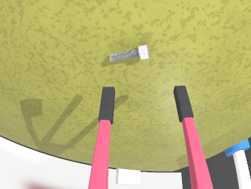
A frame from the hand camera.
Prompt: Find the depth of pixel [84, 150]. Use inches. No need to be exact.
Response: roughly 16 inches

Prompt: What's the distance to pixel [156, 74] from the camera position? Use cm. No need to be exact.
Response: roughly 17 centimetres

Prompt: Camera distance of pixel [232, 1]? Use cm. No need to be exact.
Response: roughly 9 centimetres

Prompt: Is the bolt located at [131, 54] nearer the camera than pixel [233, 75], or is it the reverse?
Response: the bolt located at [131, 54]

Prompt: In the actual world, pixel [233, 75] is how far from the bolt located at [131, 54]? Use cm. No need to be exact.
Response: roughly 13 centimetres

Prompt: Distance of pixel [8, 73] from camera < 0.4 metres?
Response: yes

